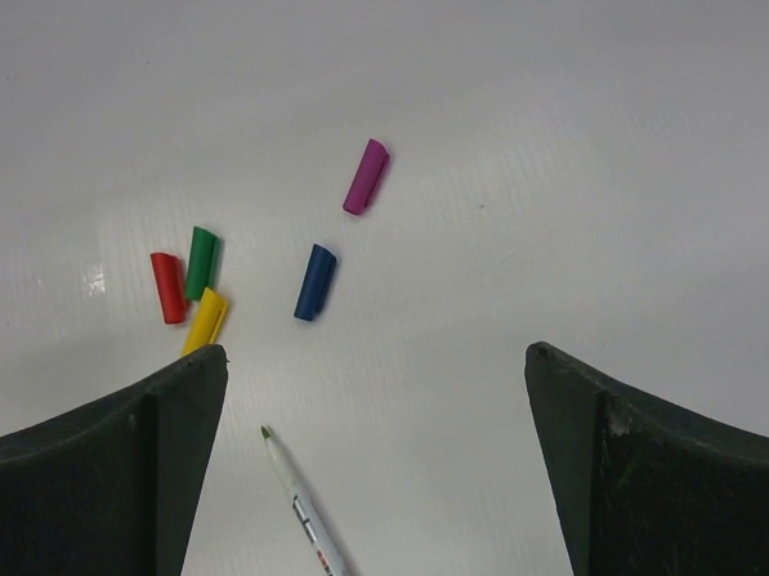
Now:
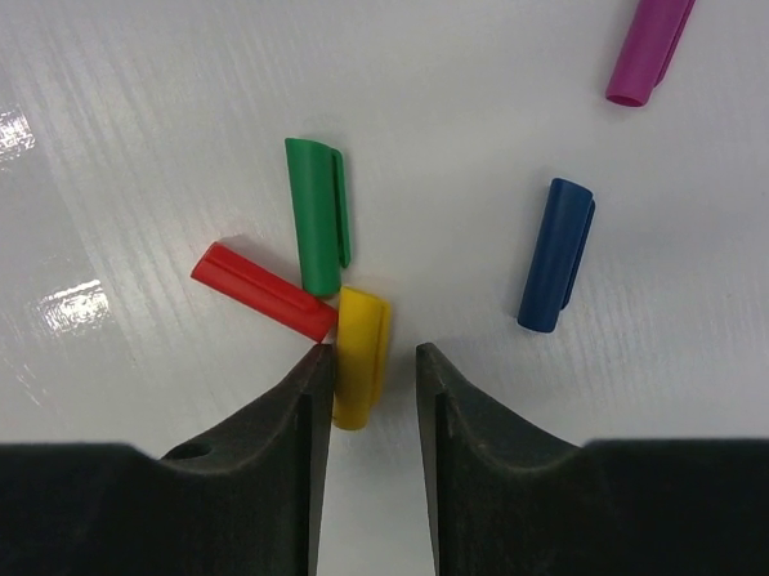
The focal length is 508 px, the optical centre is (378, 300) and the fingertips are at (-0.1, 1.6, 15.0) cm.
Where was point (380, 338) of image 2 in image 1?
[221, 318]
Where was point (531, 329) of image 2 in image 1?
[298, 318]
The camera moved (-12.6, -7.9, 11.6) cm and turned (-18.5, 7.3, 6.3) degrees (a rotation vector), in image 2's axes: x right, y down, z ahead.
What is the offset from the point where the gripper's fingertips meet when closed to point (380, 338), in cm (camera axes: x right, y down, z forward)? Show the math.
Match in image 1: (221, 318)
Lens distortion: small
Without the rotation = (221, 318) rotated by (18.5, -7.3, -6.3) degrees = (133, 170)
Parallax in x = 133 - 380 = -247 px
Pixels from centre = 133 - 378 = -245 px
Depth = (focal length × move right - pixels from centre × move ahead) / parallax = (508 × (-12.6) - (-245) × 11.6) / (-247) = (-6400.8 - (-2842)) / (-247) = -3558.8 / (-247) = 14.4 cm
Right of the camera = (x - centre x) × depth / focal length = (380 - 378) × 14.4 / 508 = 0.1 cm
Down from the camera = (y - centre y) × depth / focal length = (338 - 300) × 14.4 / 508 = 1.1 cm
From the fingertips = (right, down, depth) - fingertips = (0.1, 1.1, 14.4) - (-0.1, 1.6, 15.0) = (0.2, -0.5, -0.6) cm
Would closing now pinch that exact spot? yes
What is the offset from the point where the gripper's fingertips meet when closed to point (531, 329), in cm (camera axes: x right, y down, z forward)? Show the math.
Match in image 1: (298, 318)
Lens distortion: small
Without the rotation = (298, 318) rotated by (18.5, -7.3, -6.3) degrees = (218, 161)
Parallax in x = 218 - 531 = -313 px
Pixels from centre = 218 - 378 = -160 px
Depth = (focal length × move right - pixels from centre × move ahead) / parallax = (508 × (-12.6) - (-160) × 11.6) / (-313) = (-6400.8 - (-1856)) / (-313) = -4544.8 / (-313) = 14.5 cm
Right of the camera = (x - centre x) × depth / focal length = (531 - 378) × 14.5 / 508 = 4.4 cm
Down from the camera = (y - centre y) × depth / focal length = (329 - 300) × 14.5 / 508 = 0.8 cm
From the fingertips = (right, down, depth) - fingertips = (4.4, 0.8, 14.5) - (-0.1, 1.6, 15.0) = (4.5, -0.8, -0.5) cm
Would closing now pinch that exact spot? maybe
